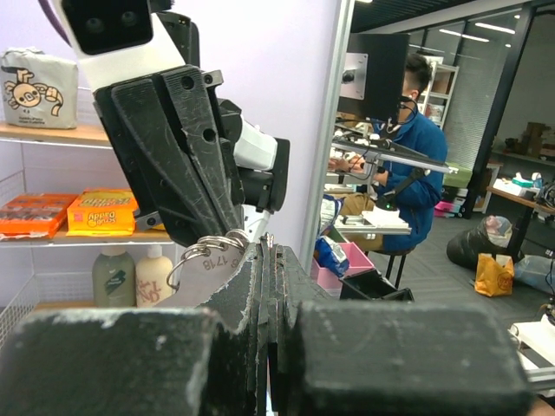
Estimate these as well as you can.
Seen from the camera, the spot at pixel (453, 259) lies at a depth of 3.35 m.
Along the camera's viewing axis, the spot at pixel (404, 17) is 5.16 m out.
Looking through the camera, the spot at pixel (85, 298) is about 0.78 m away.
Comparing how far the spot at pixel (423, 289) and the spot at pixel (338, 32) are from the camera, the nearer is the spot at pixel (338, 32).
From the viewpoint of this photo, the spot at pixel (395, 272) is 2.55 m away.
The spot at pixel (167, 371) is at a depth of 0.03 m.
